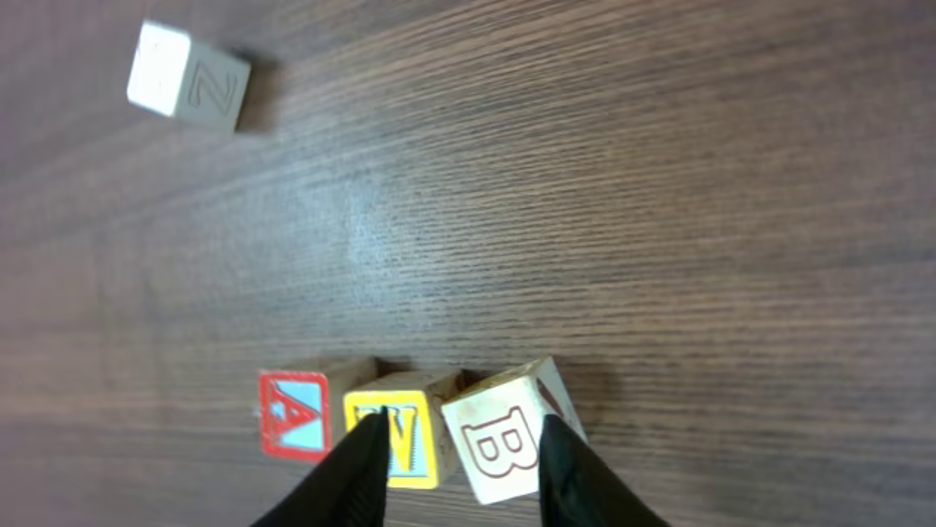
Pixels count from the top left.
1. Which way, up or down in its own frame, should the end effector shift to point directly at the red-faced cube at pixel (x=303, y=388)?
down
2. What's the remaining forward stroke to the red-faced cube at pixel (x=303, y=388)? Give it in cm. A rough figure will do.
5
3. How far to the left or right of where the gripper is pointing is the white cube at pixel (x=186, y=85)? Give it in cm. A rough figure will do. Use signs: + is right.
-11
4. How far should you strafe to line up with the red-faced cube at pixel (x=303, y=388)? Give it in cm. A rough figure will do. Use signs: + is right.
-5
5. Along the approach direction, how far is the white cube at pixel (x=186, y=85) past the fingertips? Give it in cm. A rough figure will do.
12
